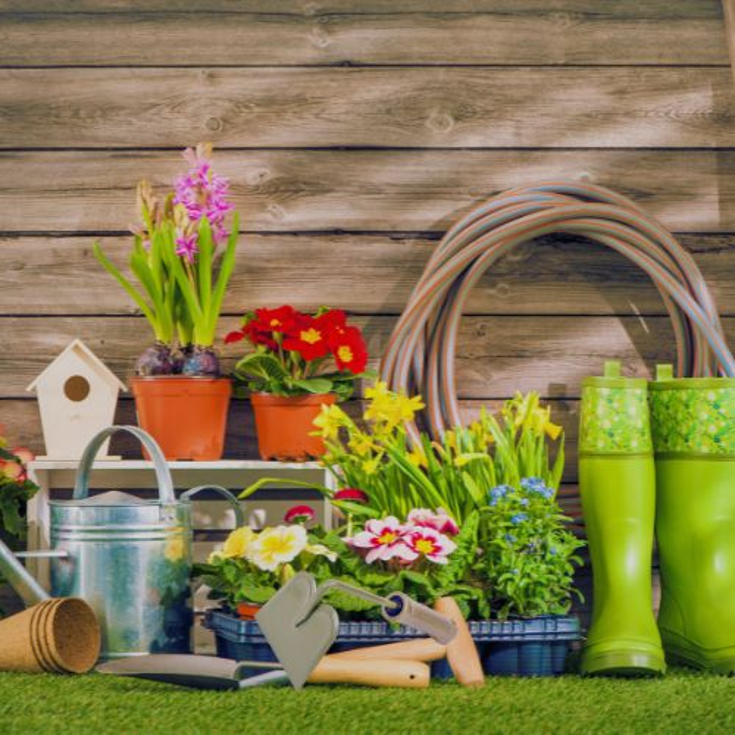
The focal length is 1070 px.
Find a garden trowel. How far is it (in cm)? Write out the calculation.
Location: (321, 622)
Edges: (260, 628), (453, 621)
Apparent size = sqrt((453 - 260)^2 + (628 - 621)^2) = 193 px
Physical size: about 19.5 cm
Depth = focal length * physical size / apparent size = 1070 * 19.5 / 193 = 108.1 cm
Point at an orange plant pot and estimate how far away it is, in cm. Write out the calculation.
Location: (184, 415)
Edges: (131, 382), (224, 435)
Apparent size = sqrt((224 - 131)^2 + (435 - 382)^2) = 107 px
Physical size: about 13.7 cm
Depth = focal length * physical size / apparent size = 1070 * 13.7 / 107 = 137.0 cm
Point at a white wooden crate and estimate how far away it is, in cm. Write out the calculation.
Location: (183, 481)
Edges: (30, 507), (327, 502)
Apparent size = sqrt((327 - 30)^2 + (507 - 502)^2) = 297 px
Physical size: about 40.8 cm
Depth = focal length * physical size / apparent size = 1070 * 40.8 / 297 = 147.0 cm
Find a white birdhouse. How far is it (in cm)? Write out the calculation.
Location: (75, 402)
Edges: (69, 459), (81, 341)
Apparent size = sqrt((81 - 69)^2 + (459 - 341)^2) = 119 px
Physical size: about 15.7 cm
Depth = focal length * physical size / apparent size = 1070 * 15.7 / 119 = 141.2 cm
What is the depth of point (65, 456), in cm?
141.2
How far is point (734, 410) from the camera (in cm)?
126.2
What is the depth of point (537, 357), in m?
1.556
